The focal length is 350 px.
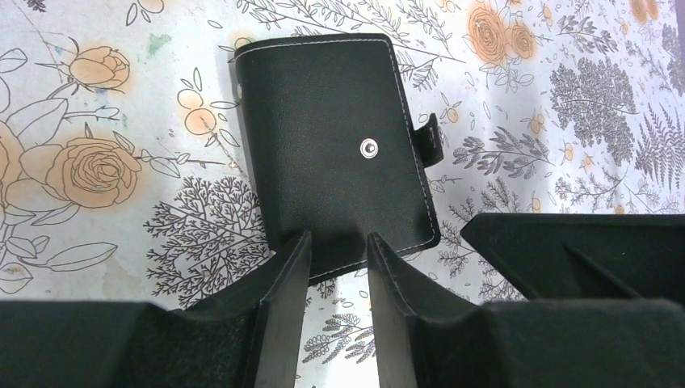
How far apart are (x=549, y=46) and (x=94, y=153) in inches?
12.87

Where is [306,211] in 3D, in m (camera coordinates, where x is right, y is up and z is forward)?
(-0.016, -0.006, 0.147)

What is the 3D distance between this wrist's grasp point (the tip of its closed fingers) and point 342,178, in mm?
27

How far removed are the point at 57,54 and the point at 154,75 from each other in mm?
31

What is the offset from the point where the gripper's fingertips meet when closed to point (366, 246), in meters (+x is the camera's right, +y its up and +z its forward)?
(0.012, -0.003, 0.006)

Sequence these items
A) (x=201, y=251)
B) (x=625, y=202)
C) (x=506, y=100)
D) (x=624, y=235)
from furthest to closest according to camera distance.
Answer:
(x=625, y=202)
(x=506, y=100)
(x=201, y=251)
(x=624, y=235)

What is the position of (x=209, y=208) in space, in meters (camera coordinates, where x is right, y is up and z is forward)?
(-0.056, -0.004, 0.144)

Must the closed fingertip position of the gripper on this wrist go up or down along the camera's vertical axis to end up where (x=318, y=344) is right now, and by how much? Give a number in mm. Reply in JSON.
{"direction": "down", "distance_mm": 50}

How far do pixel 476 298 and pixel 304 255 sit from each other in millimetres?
136

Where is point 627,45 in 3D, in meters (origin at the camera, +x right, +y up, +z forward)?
(0.296, 0.159, 0.359)

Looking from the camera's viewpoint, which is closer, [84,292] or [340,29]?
[84,292]

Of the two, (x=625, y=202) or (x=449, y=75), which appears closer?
(x=449, y=75)

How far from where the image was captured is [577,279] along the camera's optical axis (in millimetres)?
120

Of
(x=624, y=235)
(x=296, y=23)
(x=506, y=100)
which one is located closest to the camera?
(x=624, y=235)

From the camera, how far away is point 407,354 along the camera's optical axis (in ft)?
0.215

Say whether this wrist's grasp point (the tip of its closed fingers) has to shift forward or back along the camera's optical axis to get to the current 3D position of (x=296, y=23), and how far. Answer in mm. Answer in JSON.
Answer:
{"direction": "forward", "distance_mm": 23}

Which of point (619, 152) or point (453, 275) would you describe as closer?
point (453, 275)

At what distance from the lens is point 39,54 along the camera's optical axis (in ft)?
0.398

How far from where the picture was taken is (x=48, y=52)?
0.123 m

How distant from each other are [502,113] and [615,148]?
0.165 m

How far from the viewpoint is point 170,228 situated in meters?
0.137

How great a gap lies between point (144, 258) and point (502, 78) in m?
0.250

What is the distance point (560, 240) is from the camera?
12.4cm

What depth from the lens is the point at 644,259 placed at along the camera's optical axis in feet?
0.370

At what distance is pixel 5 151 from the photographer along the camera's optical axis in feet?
0.376

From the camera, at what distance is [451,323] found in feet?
0.136

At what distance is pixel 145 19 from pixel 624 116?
1.350 feet
